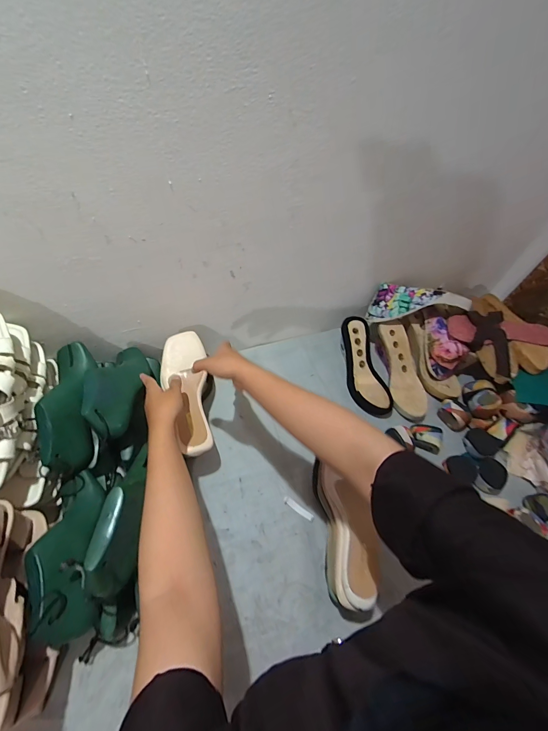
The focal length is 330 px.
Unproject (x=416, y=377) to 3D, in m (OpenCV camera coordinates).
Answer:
(0.326, 0.028, 0.748)

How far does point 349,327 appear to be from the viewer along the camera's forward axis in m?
0.761

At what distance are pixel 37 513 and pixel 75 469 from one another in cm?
7.9

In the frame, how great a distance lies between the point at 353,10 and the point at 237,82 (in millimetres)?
143

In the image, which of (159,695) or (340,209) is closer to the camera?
(159,695)

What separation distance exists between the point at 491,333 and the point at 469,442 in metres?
0.233

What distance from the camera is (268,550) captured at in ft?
1.848

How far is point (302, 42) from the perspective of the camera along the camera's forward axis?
366 millimetres

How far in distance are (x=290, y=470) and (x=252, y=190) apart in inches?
19.54

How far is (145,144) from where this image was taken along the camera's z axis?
401mm

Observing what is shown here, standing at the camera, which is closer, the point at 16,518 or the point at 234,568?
the point at 16,518

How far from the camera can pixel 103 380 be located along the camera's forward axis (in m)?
0.555

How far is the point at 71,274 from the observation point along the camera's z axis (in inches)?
20.29

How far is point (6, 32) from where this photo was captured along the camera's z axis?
29.8 centimetres

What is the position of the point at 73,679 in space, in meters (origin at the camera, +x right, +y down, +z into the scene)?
(-0.277, 0.432, 0.451)

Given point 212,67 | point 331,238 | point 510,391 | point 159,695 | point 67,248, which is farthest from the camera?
point 510,391

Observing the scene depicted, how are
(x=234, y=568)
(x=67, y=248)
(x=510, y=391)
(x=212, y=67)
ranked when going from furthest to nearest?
(x=510, y=391)
(x=234, y=568)
(x=67, y=248)
(x=212, y=67)

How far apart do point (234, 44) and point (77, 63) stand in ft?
0.531

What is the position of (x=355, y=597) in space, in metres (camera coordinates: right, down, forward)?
(0.110, 0.313, 0.441)

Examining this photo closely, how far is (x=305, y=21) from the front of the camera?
1.154 ft

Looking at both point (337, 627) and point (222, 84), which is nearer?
point (222, 84)

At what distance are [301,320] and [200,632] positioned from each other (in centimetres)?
58.3

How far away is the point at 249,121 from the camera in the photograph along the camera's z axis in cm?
41.5
